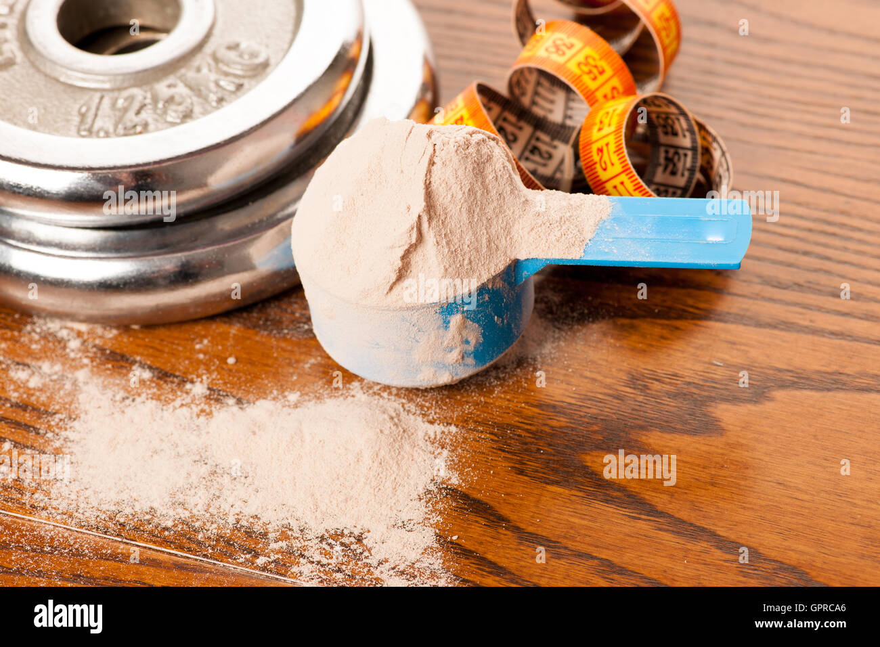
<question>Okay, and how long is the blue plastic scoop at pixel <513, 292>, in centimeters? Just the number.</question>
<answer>11.8</answer>
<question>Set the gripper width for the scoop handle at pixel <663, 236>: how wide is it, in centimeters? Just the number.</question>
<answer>1.8</answer>
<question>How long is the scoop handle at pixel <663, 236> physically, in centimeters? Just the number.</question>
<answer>6.3</answer>
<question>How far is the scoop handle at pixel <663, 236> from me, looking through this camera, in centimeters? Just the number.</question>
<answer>35.1</answer>
